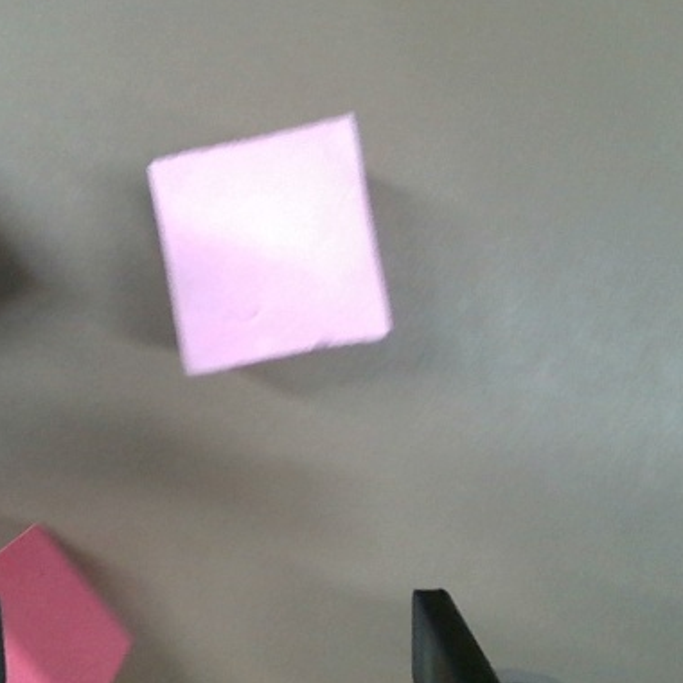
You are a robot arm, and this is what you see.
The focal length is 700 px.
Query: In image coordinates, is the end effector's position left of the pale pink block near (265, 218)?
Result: Yep.
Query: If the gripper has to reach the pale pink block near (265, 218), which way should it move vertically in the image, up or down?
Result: Up.
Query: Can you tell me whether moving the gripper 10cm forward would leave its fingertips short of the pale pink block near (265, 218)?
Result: Nope.
